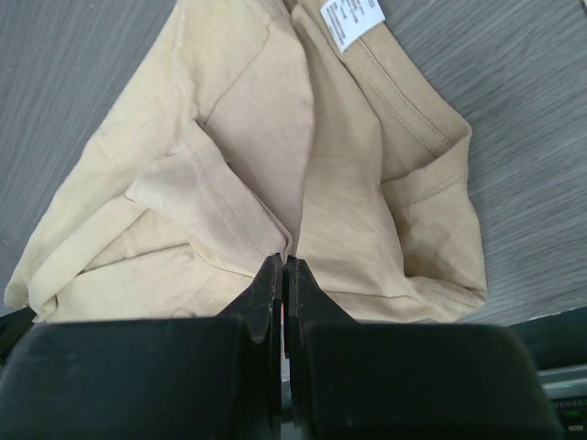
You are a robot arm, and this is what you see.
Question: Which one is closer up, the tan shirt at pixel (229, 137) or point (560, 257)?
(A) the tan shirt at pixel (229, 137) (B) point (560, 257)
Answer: B

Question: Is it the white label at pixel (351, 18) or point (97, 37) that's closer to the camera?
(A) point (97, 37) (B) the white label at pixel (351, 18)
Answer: B

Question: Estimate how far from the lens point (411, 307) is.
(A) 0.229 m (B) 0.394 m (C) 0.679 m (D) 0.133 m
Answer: A

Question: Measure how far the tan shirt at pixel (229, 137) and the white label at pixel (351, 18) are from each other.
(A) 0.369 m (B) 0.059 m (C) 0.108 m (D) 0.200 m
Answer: C

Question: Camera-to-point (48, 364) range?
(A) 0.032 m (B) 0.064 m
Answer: A

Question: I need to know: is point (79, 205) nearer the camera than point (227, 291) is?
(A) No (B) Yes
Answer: A

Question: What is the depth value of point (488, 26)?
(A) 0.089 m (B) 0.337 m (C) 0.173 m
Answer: C

